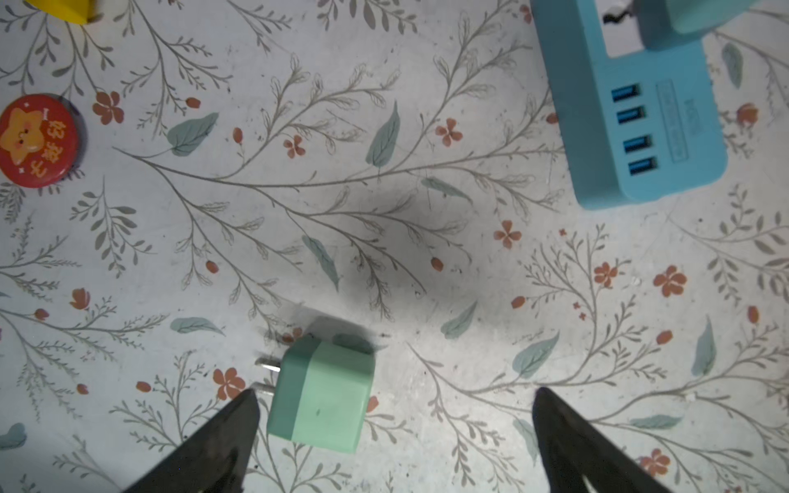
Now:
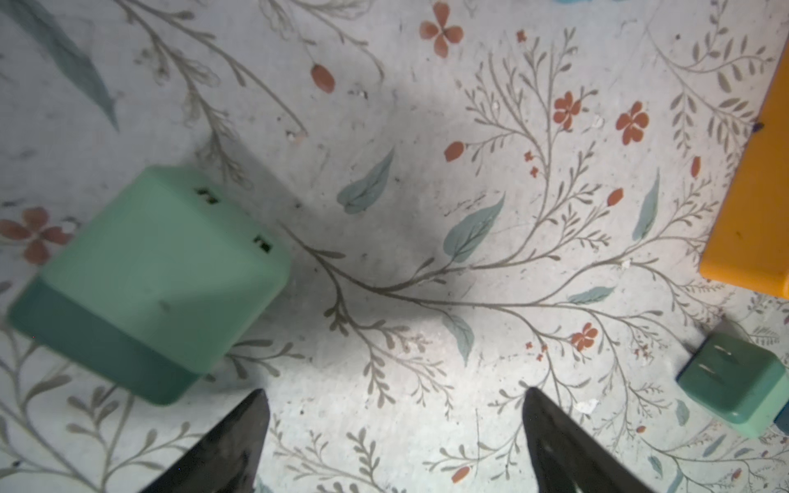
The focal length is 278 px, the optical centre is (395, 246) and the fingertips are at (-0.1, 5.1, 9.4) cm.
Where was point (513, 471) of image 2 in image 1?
out of view
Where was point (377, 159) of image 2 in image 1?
[466, 306]
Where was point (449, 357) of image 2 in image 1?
[519, 454]
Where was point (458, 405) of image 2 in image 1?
out of view
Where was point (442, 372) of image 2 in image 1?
[513, 467]
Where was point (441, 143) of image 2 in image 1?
[508, 297]
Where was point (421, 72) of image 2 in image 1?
[494, 257]
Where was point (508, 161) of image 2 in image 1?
[560, 309]
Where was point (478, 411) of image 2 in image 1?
out of view
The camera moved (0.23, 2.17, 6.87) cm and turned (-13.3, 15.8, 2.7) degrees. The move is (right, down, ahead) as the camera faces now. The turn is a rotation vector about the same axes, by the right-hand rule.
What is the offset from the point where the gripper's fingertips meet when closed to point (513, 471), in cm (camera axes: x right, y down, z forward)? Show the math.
Same point in image 1: out of view, so can't triangulate
Depth by eye ~ 15.3 cm
Right of the camera ~ 6.6 cm
Down from the camera ~ 11.6 cm
From the fingertips = (right, down, depth) - fingertips = (6.6, 11.6, 15.3) - (-0.1, 5.1, 9.4) = (6.7, 6.5, 5.9) cm
Between the fingers? no
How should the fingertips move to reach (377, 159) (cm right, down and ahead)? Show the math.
Same point in image 1: (466, 306)
Lens distortion: small, but non-square pixels can throw off triangulation
Depth by eye ~ 9.6 cm
Right of the camera ~ -0.6 cm
Down from the camera ~ -2.8 cm
From the fingertips = (right, down, depth) - fingertips = (-0.6, -2.8, 9.6) - (-0.1, 5.1, 9.4) = (-0.5, -7.9, 0.2) cm
Between the fingers? no
